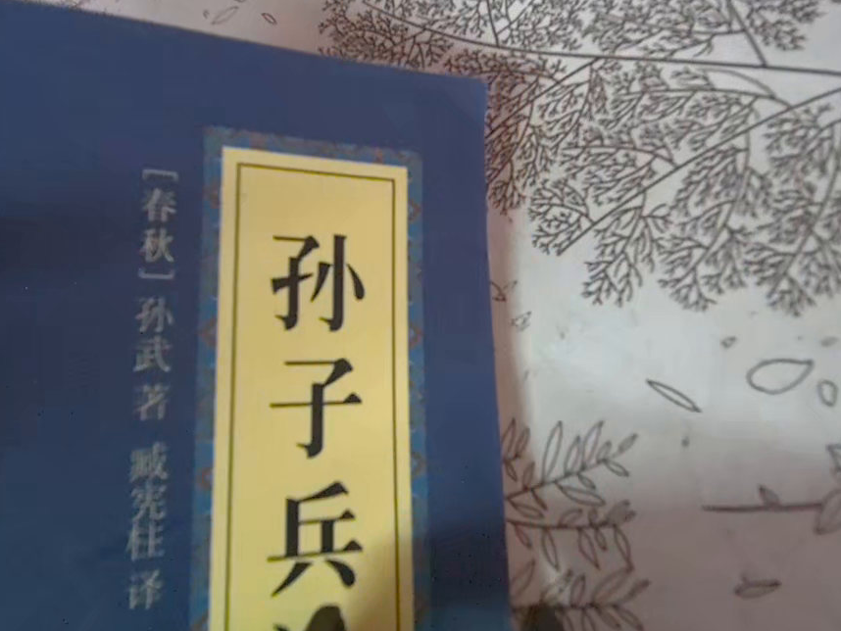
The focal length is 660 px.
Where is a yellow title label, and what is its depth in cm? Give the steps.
Pixel: (311, 505)
Endpoints: (212, 485), (409, 489)
Size in pixels = √((409 − 212)² + (489 − 485)²) = 197 px
Real size ≈ 2.7 cm
Distance = focal length × real size ÷ size in pixels = 660 × 2.7 ÷ 197 = 9.0 cm
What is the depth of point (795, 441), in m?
0.09
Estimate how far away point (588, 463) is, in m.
0.11
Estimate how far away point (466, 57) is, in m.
0.14
